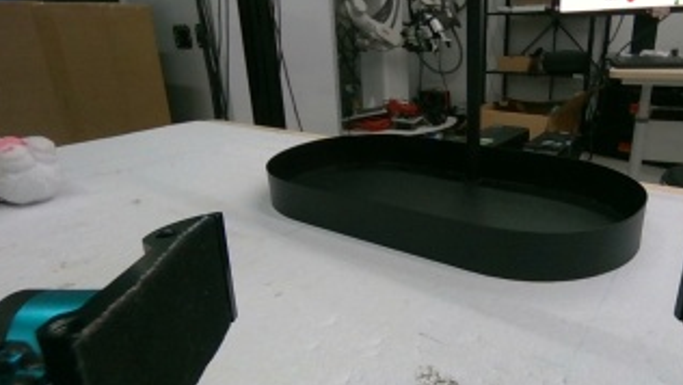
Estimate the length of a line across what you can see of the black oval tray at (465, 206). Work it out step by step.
True size: about 25.4 cm
Edge pixels: (268, 179), (641, 233)
Apparent size = sqrt((641 - 268)^2 + (233 - 179)^2) = 377 px
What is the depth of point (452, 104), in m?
3.58
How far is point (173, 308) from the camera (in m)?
0.07
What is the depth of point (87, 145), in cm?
61.8
